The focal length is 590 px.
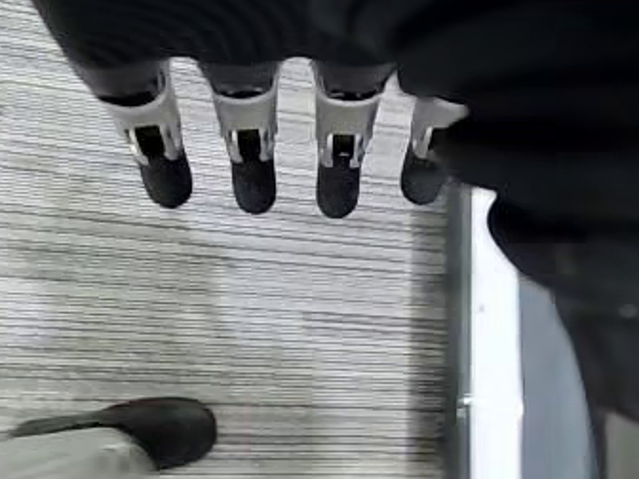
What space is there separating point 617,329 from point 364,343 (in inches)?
21.28

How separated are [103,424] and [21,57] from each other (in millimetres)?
342

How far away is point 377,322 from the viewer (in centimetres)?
60.9

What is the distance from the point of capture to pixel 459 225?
1.740ft

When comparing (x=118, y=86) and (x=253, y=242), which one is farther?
(x=253, y=242)

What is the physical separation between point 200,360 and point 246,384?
5.0 centimetres

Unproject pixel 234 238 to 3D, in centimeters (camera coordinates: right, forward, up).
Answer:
(-8.3, 58.2, 0.0)

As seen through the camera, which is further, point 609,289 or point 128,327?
point 128,327

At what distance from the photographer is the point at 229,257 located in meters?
0.578

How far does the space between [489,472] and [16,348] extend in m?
0.412

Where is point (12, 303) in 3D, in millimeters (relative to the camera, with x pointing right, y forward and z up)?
(-268, 518, -57)

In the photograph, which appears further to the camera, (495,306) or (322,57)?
(495,306)

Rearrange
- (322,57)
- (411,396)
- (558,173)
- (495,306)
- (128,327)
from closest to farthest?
(558,173), (322,57), (495,306), (128,327), (411,396)

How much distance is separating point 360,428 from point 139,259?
0.272m

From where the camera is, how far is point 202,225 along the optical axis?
0.576 meters

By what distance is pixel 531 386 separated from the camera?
482mm

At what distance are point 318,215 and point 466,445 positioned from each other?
0.871ft

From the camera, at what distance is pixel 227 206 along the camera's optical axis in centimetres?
58.6

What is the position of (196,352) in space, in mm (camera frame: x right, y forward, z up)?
(-116, 553, -108)

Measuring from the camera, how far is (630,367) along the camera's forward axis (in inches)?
2.79

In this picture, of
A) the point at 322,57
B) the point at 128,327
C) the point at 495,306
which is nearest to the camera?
the point at 322,57

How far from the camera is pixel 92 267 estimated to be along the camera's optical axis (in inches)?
21.31

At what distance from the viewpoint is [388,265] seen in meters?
0.623
